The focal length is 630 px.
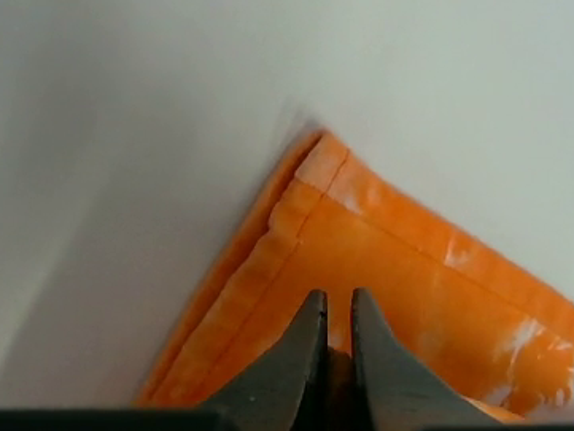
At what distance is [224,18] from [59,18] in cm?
4.7

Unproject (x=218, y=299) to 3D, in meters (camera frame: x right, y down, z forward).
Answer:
(-0.022, 0.028, 0.206)

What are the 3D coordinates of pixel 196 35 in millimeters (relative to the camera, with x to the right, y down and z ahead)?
(-26, -53, 187)

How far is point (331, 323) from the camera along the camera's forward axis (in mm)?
230

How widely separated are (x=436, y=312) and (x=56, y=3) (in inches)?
7.06

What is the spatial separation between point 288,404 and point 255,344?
135 mm

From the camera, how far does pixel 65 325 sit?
0.183 meters

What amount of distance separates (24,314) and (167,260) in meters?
0.042

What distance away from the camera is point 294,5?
0.201m

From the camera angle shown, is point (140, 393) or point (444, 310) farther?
point (444, 310)

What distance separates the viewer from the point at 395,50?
8.82 inches

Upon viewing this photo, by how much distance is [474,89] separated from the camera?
24.8cm

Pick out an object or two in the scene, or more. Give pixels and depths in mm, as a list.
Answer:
- orange cloth (461, 302): 264 mm

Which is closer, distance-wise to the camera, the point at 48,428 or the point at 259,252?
the point at 48,428

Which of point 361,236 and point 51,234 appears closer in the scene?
point 51,234

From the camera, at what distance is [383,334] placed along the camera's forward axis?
0.366ft

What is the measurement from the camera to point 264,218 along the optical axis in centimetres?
20.9

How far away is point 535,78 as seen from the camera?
0.868 ft
